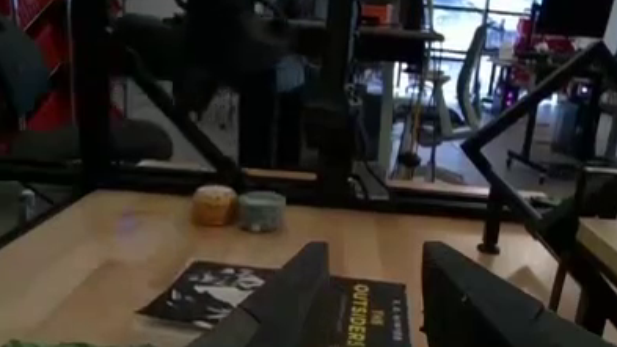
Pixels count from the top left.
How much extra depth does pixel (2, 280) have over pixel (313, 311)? 0.429 meters
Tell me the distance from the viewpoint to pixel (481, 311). 0.073 meters
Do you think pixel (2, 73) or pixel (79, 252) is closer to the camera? Pixel (79, 252)
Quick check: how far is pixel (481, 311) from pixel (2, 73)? 1.517 meters
